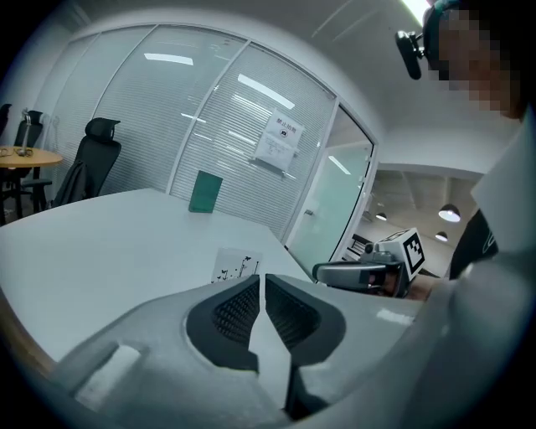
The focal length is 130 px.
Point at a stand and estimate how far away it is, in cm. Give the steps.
Position in the image: (236, 267)
Edge pixels: (214, 265), (258, 265)
Size in pixels = 258 − 214 = 44 px
Physical size ≈ 8.6 cm
Distance = focal length × physical size ÷ size in pixels = 130 × 8.6 ÷ 44 = 25.4 cm
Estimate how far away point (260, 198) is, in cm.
108.9
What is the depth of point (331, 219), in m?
1.887
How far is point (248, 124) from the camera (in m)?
0.907
